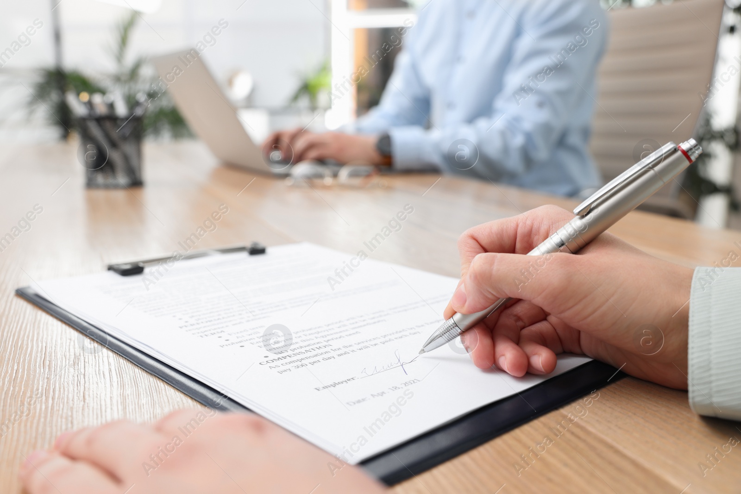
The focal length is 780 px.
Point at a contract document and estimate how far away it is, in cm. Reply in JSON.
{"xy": [300, 340], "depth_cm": 37.8}
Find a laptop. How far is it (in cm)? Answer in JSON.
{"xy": [213, 114], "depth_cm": 97.1}
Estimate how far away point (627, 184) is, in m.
0.360
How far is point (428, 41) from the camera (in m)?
1.297
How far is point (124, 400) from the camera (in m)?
0.323
